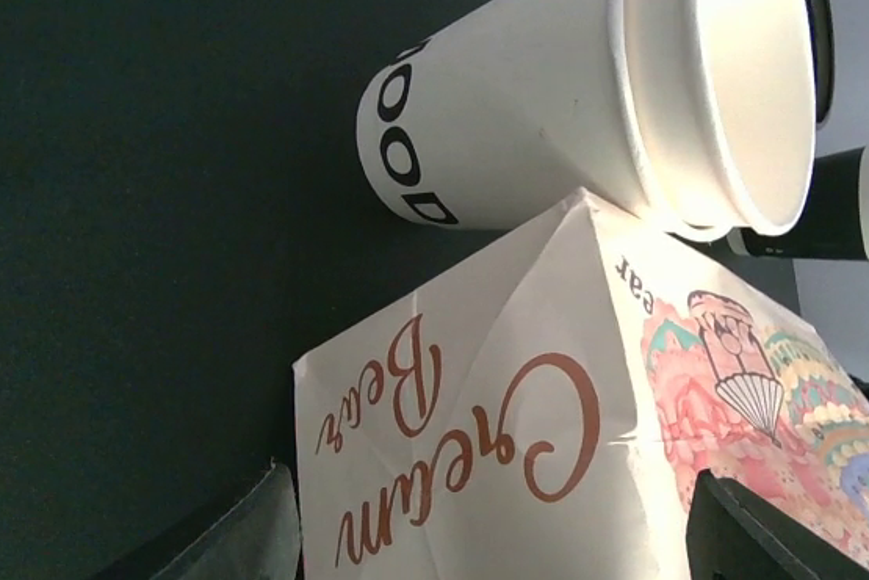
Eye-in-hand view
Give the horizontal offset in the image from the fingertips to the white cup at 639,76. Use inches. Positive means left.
-1.2

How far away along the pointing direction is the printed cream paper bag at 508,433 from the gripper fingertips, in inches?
1.1

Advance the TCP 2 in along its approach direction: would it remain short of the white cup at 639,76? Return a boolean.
true

